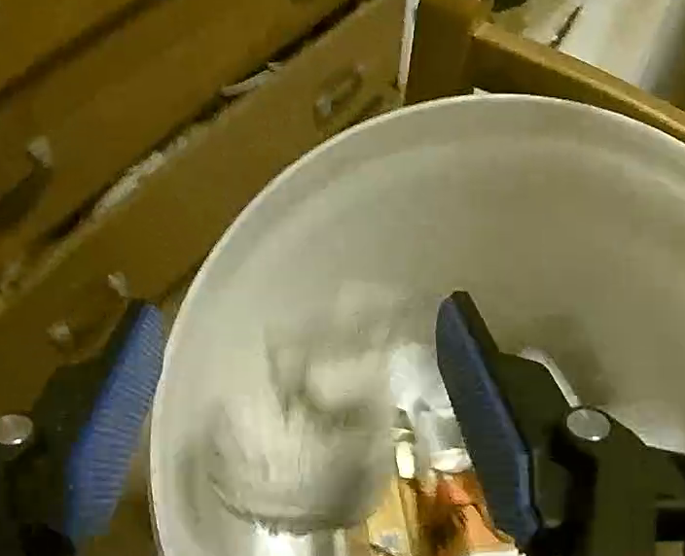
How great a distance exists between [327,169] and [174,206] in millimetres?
483

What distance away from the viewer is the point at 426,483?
0.990ft

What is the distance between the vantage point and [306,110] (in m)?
0.77

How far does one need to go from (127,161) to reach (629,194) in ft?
1.61

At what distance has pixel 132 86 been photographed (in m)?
0.52

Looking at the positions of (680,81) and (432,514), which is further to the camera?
(680,81)

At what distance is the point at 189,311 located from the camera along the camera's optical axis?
173 mm

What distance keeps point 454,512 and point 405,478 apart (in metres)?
0.03

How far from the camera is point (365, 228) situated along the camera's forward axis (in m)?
0.25

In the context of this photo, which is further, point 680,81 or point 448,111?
point 680,81

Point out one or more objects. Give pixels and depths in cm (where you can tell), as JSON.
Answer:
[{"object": "blurred crumpled white tissue", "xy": [306, 420]}, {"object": "white bucket", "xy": [637, 206], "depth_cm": 23.7}]

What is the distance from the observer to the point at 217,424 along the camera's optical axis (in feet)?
0.64

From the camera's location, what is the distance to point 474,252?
0.28 metres

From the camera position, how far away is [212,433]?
193 millimetres

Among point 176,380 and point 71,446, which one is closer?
point 71,446

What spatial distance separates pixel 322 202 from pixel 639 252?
14.6 cm

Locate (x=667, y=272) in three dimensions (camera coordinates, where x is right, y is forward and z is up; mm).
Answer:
(146, 241, -3)

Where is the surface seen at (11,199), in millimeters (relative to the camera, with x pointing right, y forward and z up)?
(-289, 463, 59)
